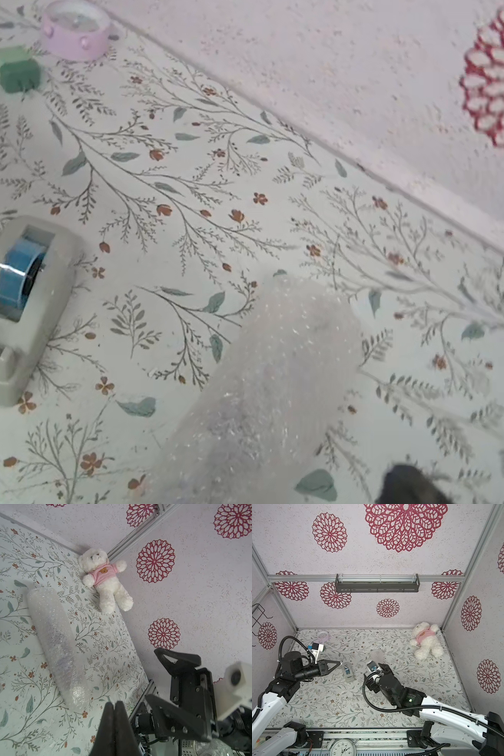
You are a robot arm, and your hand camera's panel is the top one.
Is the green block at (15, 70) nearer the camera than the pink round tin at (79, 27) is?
yes
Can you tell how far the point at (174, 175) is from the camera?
52.4 cm
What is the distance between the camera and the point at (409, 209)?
61.7 cm
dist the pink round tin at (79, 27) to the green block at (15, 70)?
11.7 cm
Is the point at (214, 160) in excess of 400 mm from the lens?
yes
